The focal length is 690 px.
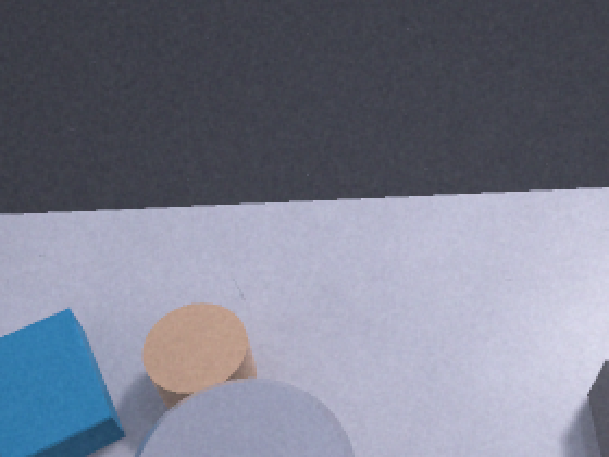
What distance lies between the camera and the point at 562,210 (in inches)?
14.16

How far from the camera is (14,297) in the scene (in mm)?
354

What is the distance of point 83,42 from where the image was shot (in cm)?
208.2

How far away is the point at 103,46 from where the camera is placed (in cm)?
206.1

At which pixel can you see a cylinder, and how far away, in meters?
[196, 351], 0.292 meters

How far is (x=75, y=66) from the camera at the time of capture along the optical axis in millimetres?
2011

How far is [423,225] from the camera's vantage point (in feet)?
1.19
